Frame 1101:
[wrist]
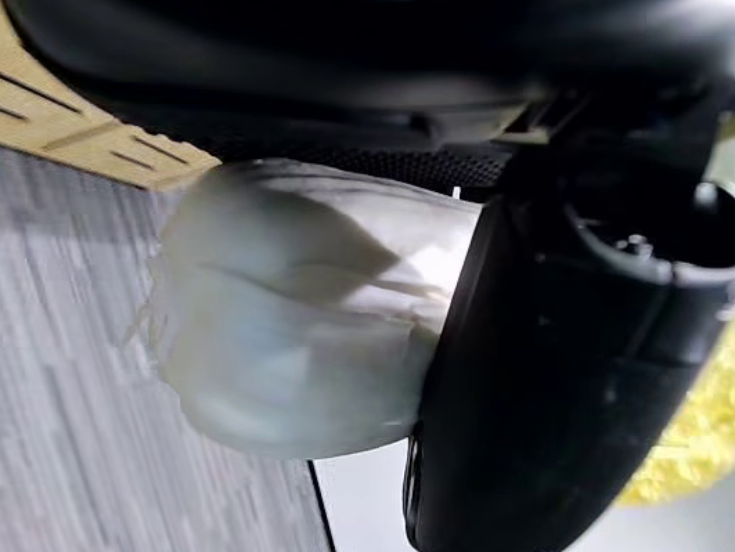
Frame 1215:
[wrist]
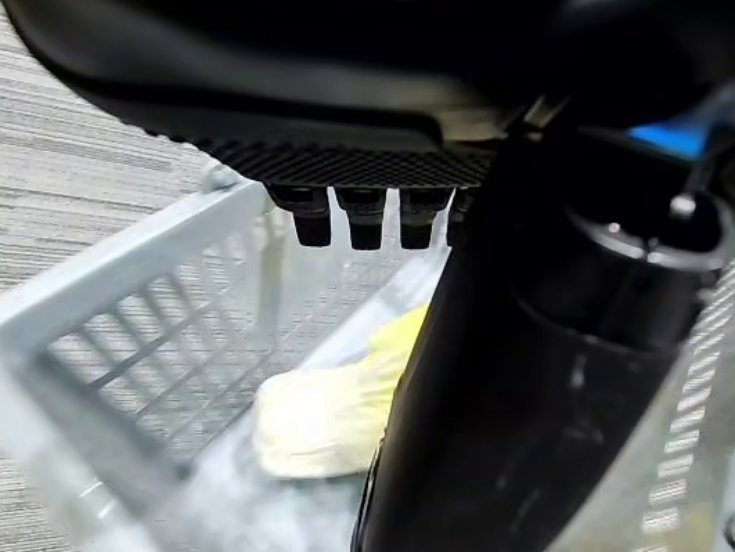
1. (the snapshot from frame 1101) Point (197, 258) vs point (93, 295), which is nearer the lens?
point (197, 258)
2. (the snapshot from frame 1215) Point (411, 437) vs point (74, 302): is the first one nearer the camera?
Yes.
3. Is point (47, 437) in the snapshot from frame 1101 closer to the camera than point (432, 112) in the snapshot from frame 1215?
No.
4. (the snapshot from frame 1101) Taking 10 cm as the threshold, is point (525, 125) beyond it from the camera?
No.
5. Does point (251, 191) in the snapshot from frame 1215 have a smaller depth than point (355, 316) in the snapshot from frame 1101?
No.
